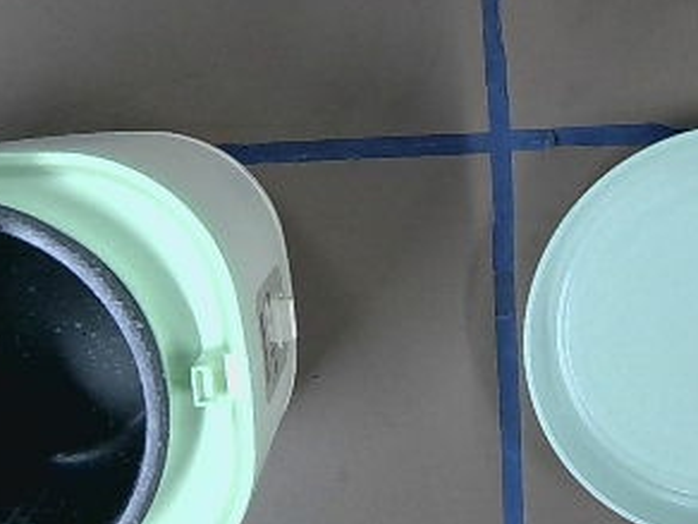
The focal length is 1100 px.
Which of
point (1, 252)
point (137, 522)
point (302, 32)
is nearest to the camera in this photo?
point (137, 522)

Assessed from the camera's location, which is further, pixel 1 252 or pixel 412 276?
pixel 412 276

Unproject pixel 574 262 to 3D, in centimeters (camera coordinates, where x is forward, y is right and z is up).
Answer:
(50.7, 10.5, 0.0)

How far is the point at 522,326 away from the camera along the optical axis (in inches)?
21.00

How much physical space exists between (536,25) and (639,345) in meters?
0.160

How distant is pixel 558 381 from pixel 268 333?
0.521ft

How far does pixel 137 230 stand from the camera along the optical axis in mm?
359

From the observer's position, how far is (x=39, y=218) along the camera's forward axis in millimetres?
355

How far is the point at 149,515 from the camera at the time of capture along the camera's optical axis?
1.215 feet

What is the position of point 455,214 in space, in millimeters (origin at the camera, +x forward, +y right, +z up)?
(526, 51, 23)

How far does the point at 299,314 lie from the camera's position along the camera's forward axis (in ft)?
1.781

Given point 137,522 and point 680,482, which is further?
point 680,482

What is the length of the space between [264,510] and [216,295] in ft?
0.737

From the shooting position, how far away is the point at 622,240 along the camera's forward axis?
508 millimetres

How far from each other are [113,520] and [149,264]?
86mm

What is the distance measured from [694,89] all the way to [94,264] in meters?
0.293

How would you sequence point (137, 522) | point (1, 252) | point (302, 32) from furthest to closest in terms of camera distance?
point (302, 32) > point (1, 252) > point (137, 522)

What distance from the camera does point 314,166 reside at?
0.528 metres

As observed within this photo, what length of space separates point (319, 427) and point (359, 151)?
137 mm

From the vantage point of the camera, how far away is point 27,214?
35.6 centimetres

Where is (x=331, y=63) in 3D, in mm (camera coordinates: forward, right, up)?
(517, -8, 93)

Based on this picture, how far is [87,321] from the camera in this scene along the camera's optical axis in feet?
1.630

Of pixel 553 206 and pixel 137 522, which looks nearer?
pixel 137 522
